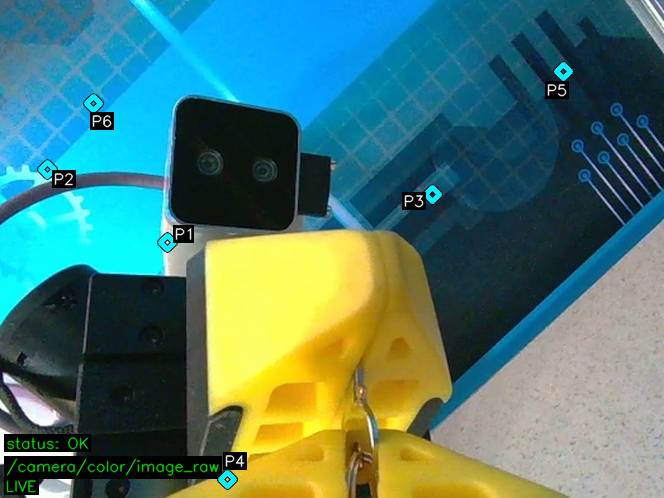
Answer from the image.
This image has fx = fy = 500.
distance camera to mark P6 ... 66.1 cm
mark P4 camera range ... 7.1 cm
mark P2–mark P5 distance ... 70.8 cm
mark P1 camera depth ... 17.0 cm
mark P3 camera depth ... 69.7 cm
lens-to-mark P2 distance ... 66.9 cm
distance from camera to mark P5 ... 68.0 cm
